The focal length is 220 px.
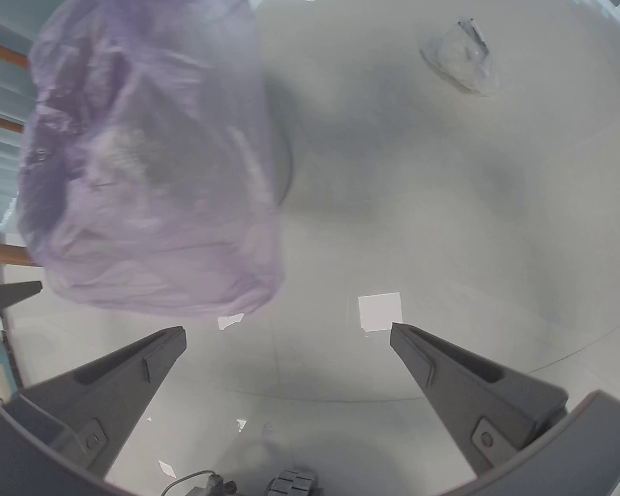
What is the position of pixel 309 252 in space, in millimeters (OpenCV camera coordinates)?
(-1, 5, 281)

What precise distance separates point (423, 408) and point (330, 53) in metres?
0.514

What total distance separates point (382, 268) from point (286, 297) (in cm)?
12.5

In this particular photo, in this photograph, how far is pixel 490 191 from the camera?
22.1 centimetres

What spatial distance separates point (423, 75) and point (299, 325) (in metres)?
0.373

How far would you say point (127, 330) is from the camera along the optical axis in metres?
0.387

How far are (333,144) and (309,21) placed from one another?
0.244 metres

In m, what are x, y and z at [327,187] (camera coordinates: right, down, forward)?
(0.022, -0.076, 0.274)

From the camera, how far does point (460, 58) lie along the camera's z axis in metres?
0.218

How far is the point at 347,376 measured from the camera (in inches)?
10.71

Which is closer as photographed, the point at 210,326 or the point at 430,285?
the point at 430,285

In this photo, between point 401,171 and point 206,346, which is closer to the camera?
point 401,171

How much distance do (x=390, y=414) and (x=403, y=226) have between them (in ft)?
0.811

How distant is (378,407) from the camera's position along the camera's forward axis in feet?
0.860

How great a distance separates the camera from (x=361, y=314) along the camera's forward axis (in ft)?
0.873

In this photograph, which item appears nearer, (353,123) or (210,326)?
(353,123)

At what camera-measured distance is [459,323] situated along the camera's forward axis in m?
0.236

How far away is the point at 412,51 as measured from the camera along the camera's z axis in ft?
0.758

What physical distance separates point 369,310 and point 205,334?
252mm

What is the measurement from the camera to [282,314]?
0.960ft

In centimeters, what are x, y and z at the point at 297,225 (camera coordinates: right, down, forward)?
(-1.7, -2.9, 28.5)
